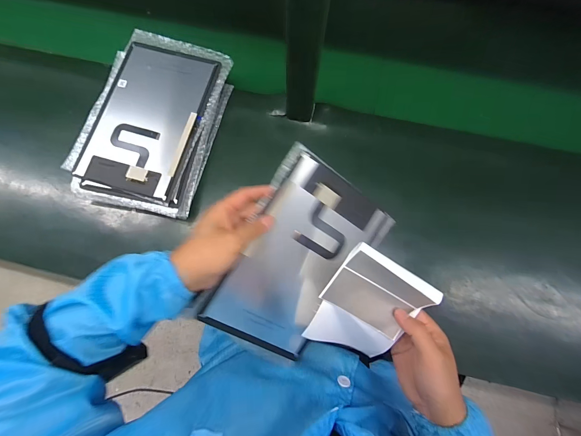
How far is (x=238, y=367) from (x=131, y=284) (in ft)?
0.589

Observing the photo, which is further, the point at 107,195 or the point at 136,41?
the point at 136,41

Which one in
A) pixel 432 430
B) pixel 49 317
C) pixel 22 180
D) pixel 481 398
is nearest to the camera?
pixel 49 317

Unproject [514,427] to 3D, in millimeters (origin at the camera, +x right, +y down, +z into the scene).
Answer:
(719, 672, 892)

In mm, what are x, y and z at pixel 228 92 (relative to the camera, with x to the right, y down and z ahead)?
(-118, -238, 519)

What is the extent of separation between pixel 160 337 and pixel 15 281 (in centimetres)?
78.7

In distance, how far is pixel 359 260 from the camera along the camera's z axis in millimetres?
323

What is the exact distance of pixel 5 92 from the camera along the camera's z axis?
53.8 cm

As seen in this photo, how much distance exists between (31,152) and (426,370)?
0.720m

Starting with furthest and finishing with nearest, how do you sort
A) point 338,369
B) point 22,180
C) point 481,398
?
1. point 481,398
2. point 22,180
3. point 338,369

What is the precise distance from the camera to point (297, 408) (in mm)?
346

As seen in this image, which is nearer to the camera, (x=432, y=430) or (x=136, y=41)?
(x=432, y=430)

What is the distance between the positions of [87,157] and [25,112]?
0.253 m

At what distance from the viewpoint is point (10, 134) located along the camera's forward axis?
51.2 centimetres

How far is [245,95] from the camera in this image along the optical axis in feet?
1.684

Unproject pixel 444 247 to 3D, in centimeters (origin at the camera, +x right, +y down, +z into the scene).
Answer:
(27.7, 5.2, 49.7)

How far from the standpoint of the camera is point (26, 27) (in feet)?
2.871

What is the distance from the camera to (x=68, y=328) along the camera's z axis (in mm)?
274

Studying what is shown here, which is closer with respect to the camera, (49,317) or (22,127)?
(49,317)

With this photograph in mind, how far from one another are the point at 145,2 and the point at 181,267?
5.251 ft

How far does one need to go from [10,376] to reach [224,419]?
0.645 feet

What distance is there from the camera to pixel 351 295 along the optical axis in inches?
13.55

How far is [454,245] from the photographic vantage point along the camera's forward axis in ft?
1.600
